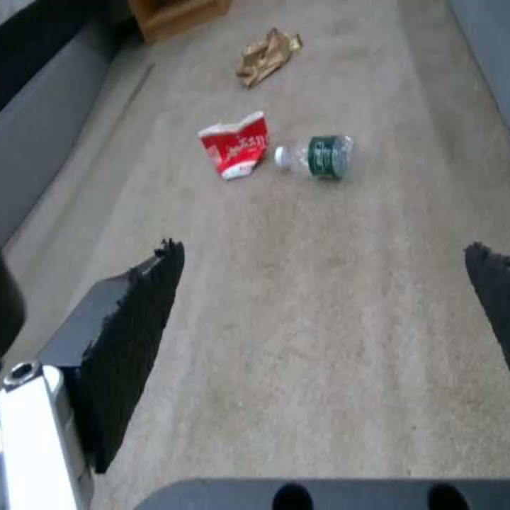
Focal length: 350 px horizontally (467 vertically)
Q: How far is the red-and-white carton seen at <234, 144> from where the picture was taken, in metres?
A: 0.773m
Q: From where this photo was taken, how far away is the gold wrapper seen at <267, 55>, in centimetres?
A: 101.1cm
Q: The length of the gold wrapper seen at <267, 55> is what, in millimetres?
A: 224mm
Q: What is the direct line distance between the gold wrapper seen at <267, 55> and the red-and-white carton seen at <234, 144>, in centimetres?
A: 35.2cm
